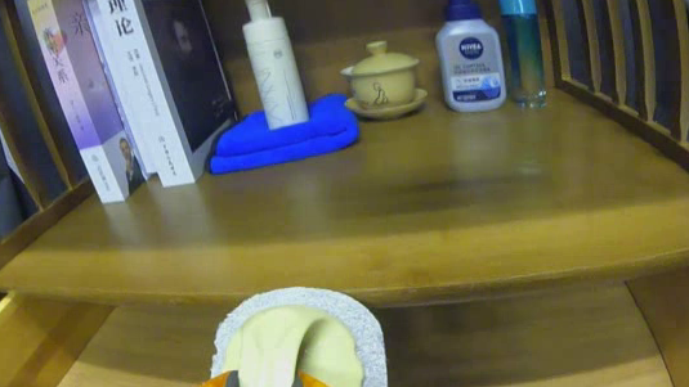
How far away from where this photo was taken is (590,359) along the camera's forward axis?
0.781 feet

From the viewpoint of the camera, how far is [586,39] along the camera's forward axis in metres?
0.339

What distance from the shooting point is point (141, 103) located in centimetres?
32.1

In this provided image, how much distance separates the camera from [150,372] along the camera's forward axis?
28.5cm

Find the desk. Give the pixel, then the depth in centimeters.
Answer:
(419, 220), 23.9 centimeters

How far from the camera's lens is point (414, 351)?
0.908 ft

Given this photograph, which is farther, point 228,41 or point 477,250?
point 228,41

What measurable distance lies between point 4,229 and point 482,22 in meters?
0.922

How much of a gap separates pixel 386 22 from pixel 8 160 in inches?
30.50

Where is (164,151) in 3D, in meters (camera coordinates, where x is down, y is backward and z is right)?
(-0.044, -0.343, -0.156)

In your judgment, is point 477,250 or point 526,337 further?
point 526,337

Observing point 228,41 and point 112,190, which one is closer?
point 112,190

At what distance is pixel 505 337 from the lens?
10.82 inches

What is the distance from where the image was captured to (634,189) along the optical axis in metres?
0.222

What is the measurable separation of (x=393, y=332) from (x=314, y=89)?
1.099 feet

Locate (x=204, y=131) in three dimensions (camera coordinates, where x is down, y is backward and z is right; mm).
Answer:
(-69, -384, -132)

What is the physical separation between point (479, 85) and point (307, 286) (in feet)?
0.987

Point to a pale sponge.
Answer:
[300, 349]

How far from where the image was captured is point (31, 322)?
0.259 metres
